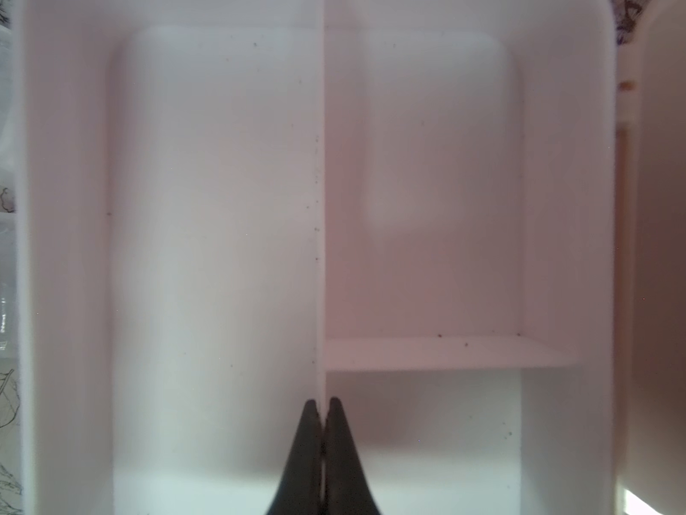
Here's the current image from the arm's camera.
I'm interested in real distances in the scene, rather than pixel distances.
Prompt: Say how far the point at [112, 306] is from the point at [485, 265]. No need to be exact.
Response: Around 14 centimetres.

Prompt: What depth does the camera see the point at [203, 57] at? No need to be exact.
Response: Looks like 10 centimetres.

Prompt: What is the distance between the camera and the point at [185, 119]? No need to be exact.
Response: Roughly 10 centimetres.

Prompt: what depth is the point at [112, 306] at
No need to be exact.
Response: It's 10 centimetres away.

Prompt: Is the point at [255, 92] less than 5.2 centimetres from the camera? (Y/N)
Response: N

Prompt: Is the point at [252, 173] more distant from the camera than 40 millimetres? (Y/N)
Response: Y

